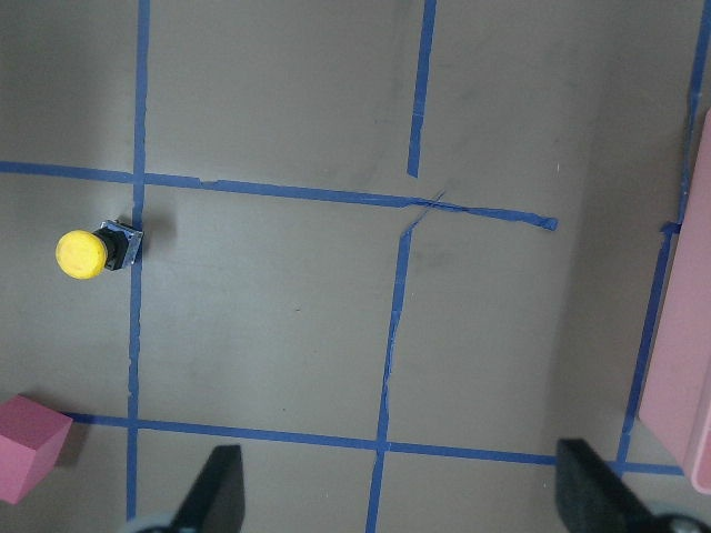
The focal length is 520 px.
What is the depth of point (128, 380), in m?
0.493
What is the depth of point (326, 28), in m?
0.437
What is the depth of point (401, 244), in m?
0.469
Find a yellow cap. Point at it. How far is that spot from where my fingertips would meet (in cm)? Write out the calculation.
Where the fingertips would meet: at (396, 454), depth ≈ 16.0 cm
Yellow cap: at (82, 254), depth ≈ 39.5 cm
Ahead = object depth - fingertip depth = 39.5 - 16.0 = 23.5 cm
Right of the fingertips ≈ -22.2 cm
Down from the fingertips ≈ -6.8 cm
Total distance = √(ahead² + right² + down²) = √(23.5² + (-22.2)² + (-6.8)²) = 33.0 cm
